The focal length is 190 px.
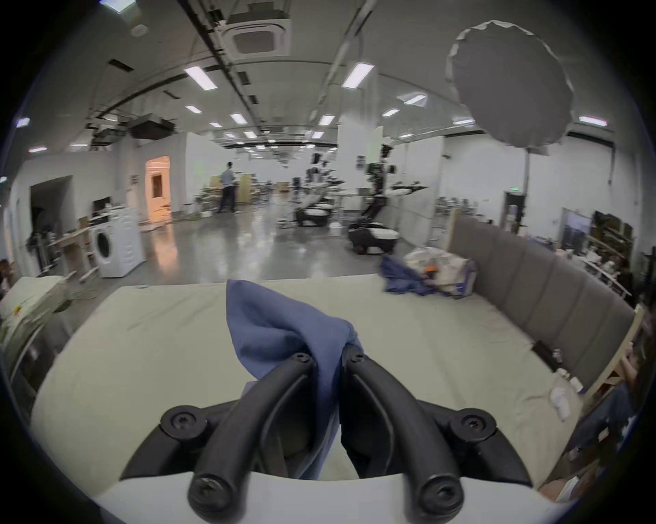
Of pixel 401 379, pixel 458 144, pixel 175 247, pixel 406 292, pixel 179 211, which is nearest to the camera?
pixel 401 379

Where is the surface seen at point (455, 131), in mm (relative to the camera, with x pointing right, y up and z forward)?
(5198, 5397, 5611)

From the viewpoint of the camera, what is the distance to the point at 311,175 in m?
3.668

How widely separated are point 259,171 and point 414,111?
6.546 metres

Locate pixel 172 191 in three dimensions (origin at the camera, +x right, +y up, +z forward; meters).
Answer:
(-5.233, 2.393, 4.856)

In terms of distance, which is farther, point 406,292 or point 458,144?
point 458,144

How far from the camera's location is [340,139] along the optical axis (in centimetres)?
519.2

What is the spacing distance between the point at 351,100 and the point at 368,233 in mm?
5166

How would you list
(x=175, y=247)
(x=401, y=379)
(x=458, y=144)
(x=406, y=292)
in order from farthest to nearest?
(x=458, y=144) → (x=175, y=247) → (x=406, y=292) → (x=401, y=379)

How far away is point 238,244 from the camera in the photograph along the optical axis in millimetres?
2939

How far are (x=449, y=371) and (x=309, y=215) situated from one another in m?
3.763

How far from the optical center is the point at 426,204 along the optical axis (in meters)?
2.573

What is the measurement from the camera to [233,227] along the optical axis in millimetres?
3983

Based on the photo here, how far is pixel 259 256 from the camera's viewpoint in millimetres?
2514

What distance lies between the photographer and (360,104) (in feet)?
15.393

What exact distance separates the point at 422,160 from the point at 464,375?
9.927 ft

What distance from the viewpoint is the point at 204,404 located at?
12.26 inches

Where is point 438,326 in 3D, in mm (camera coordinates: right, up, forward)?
(402, -232, 614)

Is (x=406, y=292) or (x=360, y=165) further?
(x=360, y=165)

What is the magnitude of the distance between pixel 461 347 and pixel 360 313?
15.06 inches

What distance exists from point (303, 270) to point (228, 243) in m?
1.637

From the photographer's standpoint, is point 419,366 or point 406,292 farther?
point 406,292

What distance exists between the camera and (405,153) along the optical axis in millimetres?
2938
